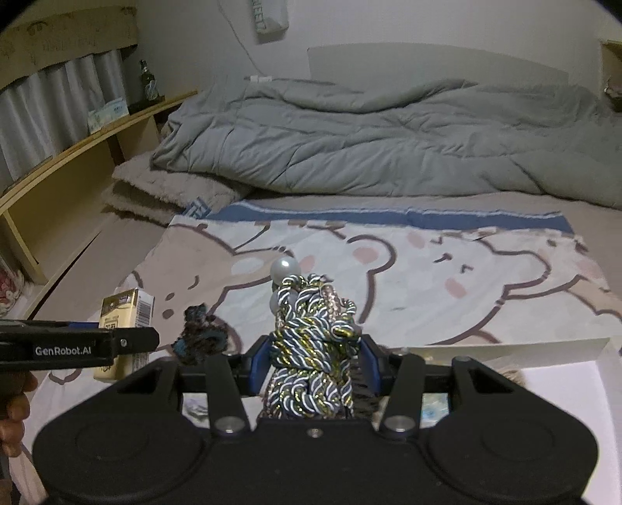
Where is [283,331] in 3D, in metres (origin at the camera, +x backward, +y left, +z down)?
(-0.128, 0.015, 0.028)

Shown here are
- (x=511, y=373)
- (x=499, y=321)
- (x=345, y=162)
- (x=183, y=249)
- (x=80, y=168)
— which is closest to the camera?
(x=511, y=373)

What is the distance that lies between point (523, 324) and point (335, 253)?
343 mm

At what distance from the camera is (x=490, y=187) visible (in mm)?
639

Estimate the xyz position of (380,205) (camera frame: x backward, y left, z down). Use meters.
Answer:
(-0.664, -0.148, -0.153)

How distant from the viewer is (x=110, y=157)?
3.124 ft

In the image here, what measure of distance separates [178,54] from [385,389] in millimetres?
1559

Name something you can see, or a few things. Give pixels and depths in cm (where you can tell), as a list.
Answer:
- wooden headboard shelf (78, 155)
- bottle (148, 84): 97.5 cm
- white box (544, 354): 27.1 cm

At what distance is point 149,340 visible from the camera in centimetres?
15.9

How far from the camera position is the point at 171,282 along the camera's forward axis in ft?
1.746

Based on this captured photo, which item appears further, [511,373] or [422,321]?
[422,321]

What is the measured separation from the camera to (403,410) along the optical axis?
6.1 centimetres

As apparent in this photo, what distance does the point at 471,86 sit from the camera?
2.595 ft

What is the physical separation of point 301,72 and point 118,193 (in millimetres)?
854

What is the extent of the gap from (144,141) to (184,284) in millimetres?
839

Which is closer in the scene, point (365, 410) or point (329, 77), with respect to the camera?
point (365, 410)

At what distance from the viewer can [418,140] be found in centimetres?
69.5

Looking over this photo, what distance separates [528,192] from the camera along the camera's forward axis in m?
0.621
